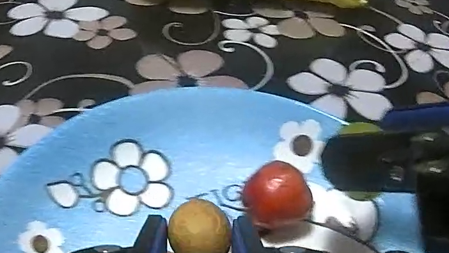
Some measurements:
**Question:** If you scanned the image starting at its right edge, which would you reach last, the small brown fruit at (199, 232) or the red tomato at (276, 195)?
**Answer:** The small brown fruit

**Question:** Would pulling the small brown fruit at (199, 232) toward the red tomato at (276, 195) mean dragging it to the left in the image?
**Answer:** No

